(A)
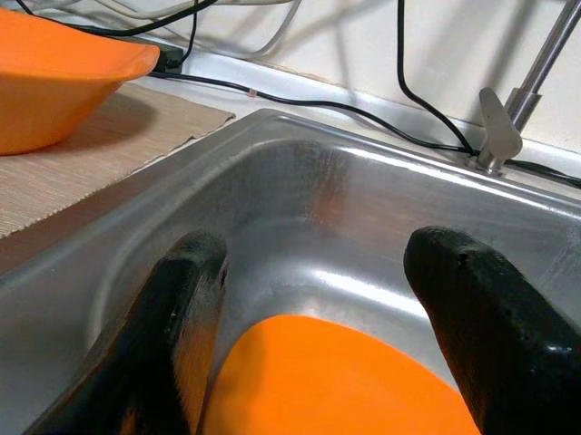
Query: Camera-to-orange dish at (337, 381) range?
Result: Approx. 300 millimetres
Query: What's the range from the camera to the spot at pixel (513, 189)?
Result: Approx. 376 millimetres
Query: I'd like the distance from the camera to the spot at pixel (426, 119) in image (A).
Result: Approx. 450 millimetres
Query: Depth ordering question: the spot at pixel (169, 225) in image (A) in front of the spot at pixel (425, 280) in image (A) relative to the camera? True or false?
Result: False
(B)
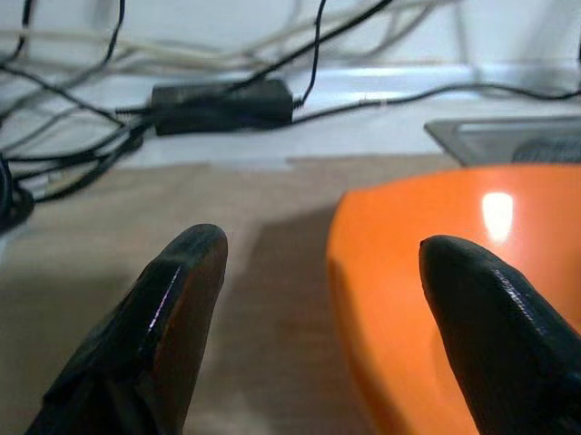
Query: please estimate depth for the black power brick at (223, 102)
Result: Approx. 344 millimetres
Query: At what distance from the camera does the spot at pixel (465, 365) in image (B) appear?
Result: Approx. 80 millimetres
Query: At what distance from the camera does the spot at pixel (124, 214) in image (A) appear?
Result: Approx. 183 millimetres
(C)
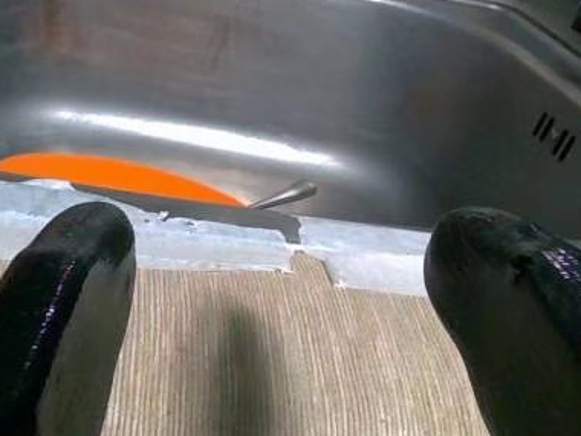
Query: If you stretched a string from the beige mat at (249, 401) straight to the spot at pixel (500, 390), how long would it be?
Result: Approx. 79 millimetres
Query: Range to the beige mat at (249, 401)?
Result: Approx. 153 millimetres
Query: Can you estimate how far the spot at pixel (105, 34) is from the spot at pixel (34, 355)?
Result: Approx. 521 millimetres
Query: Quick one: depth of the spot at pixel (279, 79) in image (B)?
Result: Approx. 378 millimetres
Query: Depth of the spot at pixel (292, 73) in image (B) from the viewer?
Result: Approx. 376 millimetres
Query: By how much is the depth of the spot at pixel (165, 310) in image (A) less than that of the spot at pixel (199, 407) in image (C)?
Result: 85 millimetres
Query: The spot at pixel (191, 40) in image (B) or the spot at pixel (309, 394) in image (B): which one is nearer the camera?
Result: The spot at pixel (309, 394) in image (B)
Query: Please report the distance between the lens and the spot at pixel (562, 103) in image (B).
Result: Approx. 434 millimetres
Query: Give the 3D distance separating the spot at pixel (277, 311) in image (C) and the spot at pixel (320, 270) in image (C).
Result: Approx. 25 millimetres
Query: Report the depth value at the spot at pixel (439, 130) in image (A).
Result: Approx. 447 millimetres
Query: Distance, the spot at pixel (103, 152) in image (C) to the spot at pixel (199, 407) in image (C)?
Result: Approx. 430 millimetres
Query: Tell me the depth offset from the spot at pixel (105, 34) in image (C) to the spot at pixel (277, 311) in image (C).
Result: Approx. -352 millimetres
